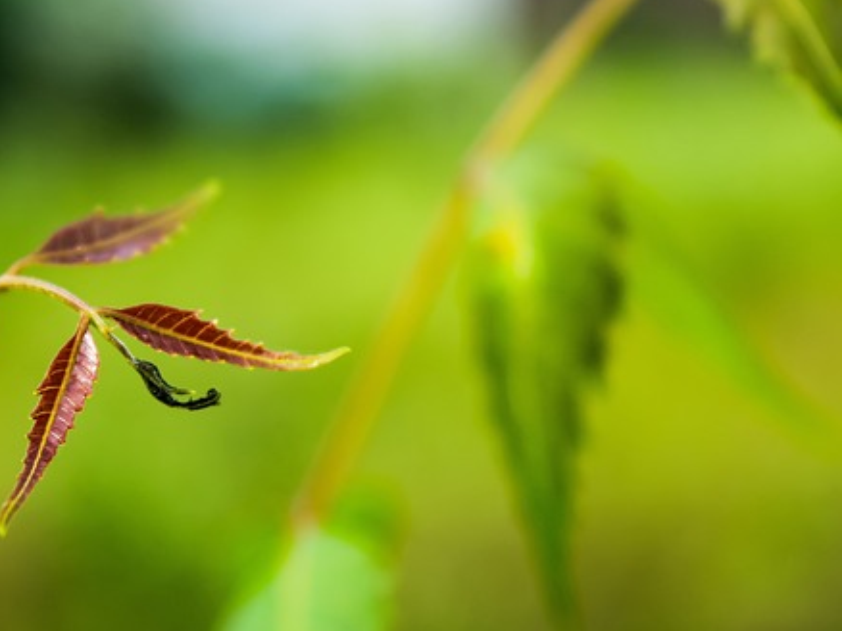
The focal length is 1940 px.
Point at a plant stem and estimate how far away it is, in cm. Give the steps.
Location: (66, 301)
Edges: (4, 274), (135, 358)
Apparent size = sqrt((135 - 4)^2 + (358 - 274)^2) = 156 px
True size: about 1.8 cm
Distance = focal length * true size / apparent size = 1940 * 1.8 / 156 = 22.4 cm
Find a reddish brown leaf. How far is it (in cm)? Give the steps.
Location: (206, 339)
Edges: (100, 312), (339, 356)
Apparent size = sqrt((339 - 100)^2 + (356 - 312)^2) = 243 px
True size: about 2.7 cm
Distance = focal length * true size / apparent size = 1940 * 2.7 / 243 = 21.6 cm
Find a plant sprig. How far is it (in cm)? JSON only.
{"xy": [72, 362], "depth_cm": 21.6}
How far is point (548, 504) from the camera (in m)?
0.32
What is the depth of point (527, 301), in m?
0.33
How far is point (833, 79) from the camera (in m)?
0.28
